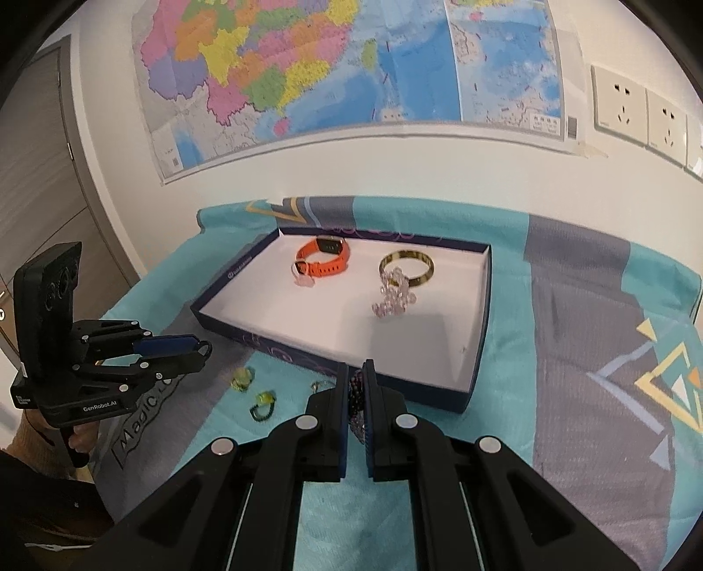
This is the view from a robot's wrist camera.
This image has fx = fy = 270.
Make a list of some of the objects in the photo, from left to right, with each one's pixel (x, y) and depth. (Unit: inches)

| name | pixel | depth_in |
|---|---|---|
| pink hair clip | [306, 280] | 12.1 |
| orange smart watch | [338, 247] | 13.3 |
| gold bangle bracelet | [416, 281] | 10.9 |
| white shallow box | [430, 353] | 8.5 |

